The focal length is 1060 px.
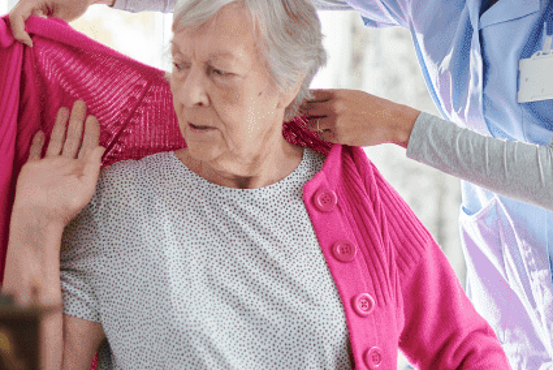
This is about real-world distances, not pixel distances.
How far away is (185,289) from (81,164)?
0.27m

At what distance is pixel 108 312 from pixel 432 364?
498 mm

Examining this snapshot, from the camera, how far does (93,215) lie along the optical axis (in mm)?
1581

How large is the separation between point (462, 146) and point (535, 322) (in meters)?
0.35

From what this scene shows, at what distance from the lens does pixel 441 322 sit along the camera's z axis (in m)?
1.64

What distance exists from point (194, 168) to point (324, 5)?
49cm

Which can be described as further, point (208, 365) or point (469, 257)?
point (469, 257)

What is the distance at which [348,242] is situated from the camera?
157 centimetres

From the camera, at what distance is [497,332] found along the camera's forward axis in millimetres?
1816

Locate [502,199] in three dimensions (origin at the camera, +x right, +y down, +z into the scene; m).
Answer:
(0.37, 0.03, 1.74)

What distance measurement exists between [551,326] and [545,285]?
0.21 ft

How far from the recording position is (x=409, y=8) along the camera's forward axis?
6.24ft

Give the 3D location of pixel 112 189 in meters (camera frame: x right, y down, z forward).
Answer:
(-0.24, 0.01, 1.60)

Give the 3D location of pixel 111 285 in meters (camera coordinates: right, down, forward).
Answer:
(-0.22, 0.14, 1.51)

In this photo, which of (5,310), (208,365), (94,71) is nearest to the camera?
(5,310)

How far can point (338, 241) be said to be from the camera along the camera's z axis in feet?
5.17

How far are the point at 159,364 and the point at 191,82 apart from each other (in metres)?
0.42

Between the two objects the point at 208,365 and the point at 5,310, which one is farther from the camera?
the point at 208,365

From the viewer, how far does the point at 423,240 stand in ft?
5.44

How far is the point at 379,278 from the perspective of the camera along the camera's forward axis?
157 centimetres

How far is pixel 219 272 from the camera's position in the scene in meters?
1.53

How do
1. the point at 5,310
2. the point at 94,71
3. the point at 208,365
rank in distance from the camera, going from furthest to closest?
the point at 94,71
the point at 208,365
the point at 5,310
